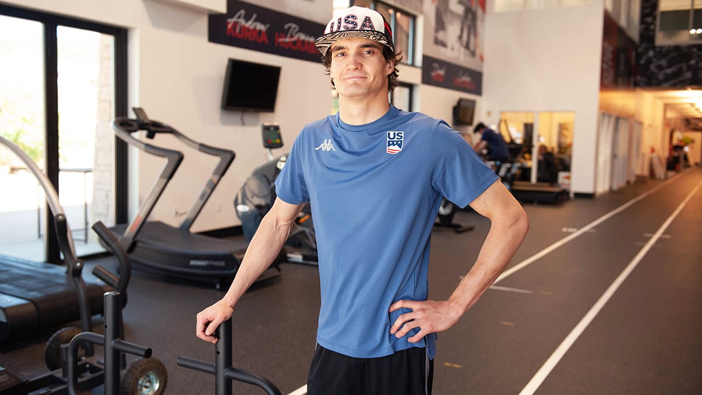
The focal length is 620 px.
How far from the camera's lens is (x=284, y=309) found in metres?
4.62

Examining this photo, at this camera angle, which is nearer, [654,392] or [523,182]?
[654,392]

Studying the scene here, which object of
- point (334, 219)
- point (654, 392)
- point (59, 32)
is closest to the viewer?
point (334, 219)

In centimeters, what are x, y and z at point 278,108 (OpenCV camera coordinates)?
(-101, -123, 856)

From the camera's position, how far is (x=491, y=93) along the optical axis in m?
15.4

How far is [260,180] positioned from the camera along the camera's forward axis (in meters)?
6.17

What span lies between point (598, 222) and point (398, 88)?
4483 mm

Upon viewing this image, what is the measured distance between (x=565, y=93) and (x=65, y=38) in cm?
1160

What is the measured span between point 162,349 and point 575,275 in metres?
4.01

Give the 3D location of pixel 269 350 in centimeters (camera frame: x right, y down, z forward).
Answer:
(-49, 92, 373)

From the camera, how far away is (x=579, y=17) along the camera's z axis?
1423 cm

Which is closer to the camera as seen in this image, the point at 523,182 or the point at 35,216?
the point at 35,216

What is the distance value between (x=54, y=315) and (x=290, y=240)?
11.4 feet

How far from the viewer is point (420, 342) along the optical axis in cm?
154

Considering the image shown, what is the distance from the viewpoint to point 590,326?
438cm

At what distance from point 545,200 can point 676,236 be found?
436 cm

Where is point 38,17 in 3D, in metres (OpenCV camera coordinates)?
(-2.87, -1.65, 5.70)

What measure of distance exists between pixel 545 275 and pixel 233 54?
15.0 ft

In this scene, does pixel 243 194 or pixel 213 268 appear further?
pixel 243 194

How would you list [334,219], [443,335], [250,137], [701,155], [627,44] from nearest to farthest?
1. [334,219]
2. [443,335]
3. [250,137]
4. [627,44]
5. [701,155]

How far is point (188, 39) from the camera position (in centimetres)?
712

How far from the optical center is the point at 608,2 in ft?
48.1

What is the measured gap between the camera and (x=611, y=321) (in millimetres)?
4504
